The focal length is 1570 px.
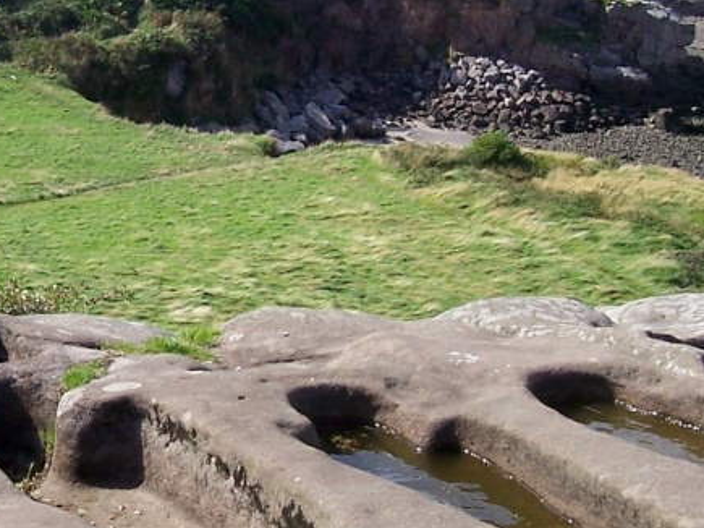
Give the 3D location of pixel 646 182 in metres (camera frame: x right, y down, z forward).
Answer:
(5.36, -1.50, 29.26)

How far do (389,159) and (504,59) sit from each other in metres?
18.7

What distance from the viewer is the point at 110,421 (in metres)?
9.88

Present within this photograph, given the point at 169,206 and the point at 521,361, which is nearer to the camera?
the point at 521,361

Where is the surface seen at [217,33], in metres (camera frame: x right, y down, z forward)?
(-3.62, -6.23, 42.18)

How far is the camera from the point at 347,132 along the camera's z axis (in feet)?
139

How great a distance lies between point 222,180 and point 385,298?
7729mm

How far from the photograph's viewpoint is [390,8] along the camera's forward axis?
47.9 metres

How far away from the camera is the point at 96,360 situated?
1129 centimetres

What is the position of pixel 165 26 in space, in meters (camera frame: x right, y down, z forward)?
(-5.00, -6.39, 41.94)

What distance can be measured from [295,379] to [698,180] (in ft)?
71.4

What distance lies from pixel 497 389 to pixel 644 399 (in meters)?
1.23

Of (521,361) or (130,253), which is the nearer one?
(521,361)

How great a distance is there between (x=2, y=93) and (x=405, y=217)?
12112mm

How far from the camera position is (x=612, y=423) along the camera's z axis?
11242 mm

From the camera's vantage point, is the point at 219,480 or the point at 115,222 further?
the point at 115,222

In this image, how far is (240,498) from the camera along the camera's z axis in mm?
8831

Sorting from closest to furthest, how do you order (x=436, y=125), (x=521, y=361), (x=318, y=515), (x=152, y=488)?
(x=318, y=515), (x=152, y=488), (x=521, y=361), (x=436, y=125)

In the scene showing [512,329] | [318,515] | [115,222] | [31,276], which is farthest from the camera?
[115,222]

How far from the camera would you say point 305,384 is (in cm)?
1081

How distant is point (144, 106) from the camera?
39.0m

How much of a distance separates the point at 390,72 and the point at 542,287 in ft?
83.9

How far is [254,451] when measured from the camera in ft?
29.2
